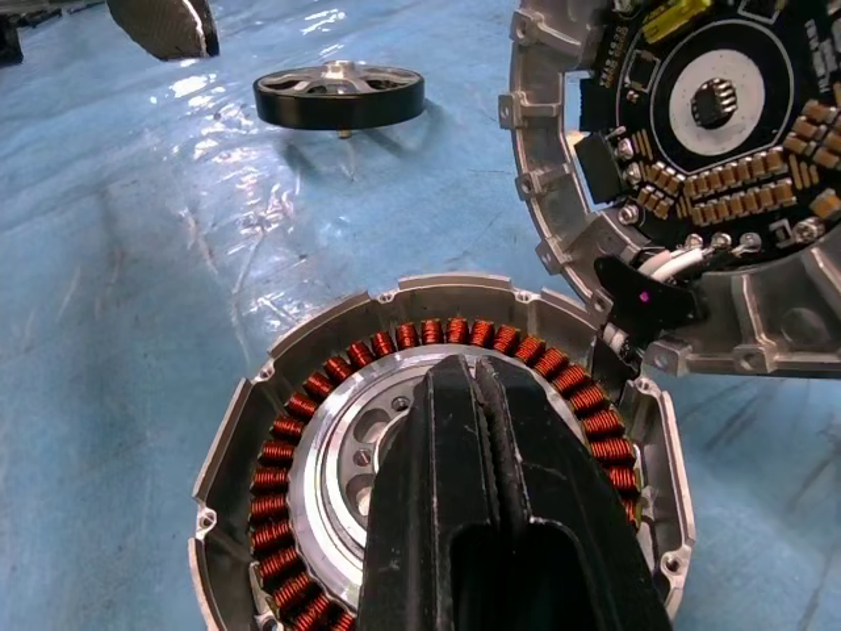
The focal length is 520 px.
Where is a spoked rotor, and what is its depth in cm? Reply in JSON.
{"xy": [339, 95], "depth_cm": 23.1}
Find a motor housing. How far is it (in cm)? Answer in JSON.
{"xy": [296, 433], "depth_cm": 11.6}
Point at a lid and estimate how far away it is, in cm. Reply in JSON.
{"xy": [697, 170], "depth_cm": 8.8}
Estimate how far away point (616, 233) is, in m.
0.103
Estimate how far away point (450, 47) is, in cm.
32.2
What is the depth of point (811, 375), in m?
0.076
